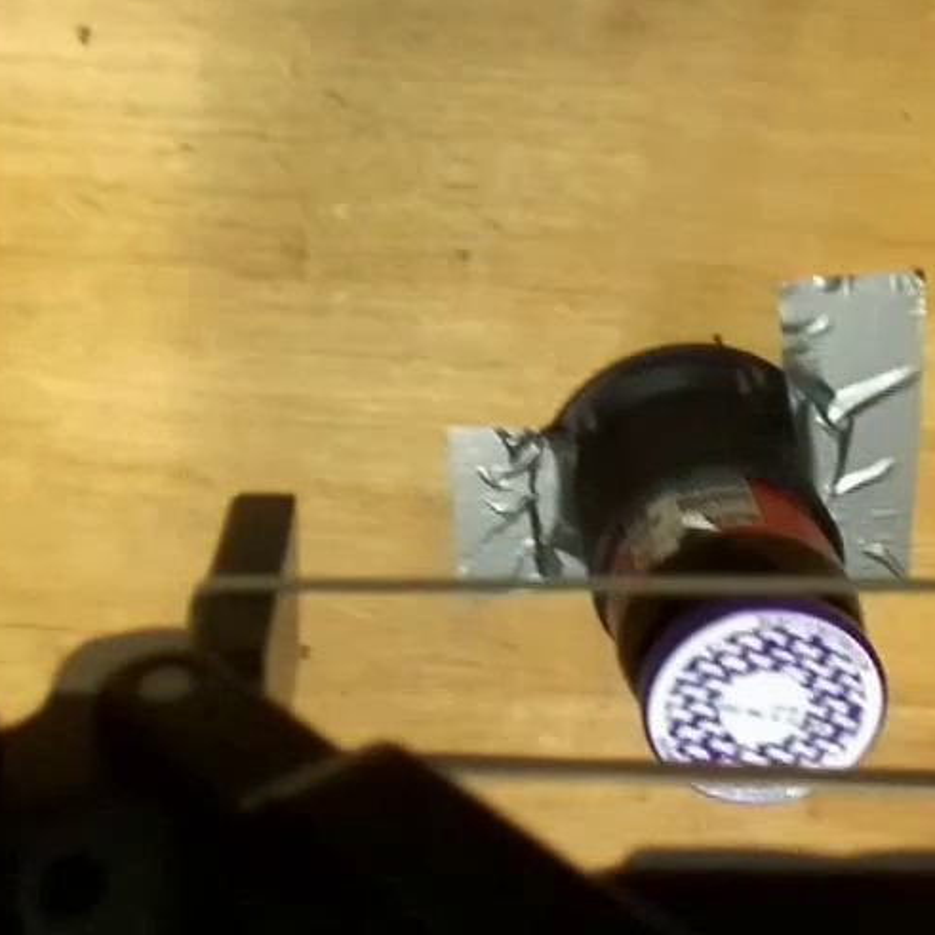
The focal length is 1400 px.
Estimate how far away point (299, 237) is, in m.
0.47
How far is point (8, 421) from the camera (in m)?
0.49
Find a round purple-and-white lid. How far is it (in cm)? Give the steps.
Pixel: (760, 676)
Edges: (646, 684), (884, 689)
Span in the image = sqrt((884 - 646)**2 + (689 - 684)**2) = 238 px
Real span ~ 6.4 cm
Depth = focal length * real span / span in the image = 1400 * 6.4 / 238 = 37.6 cm
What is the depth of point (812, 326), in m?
0.48
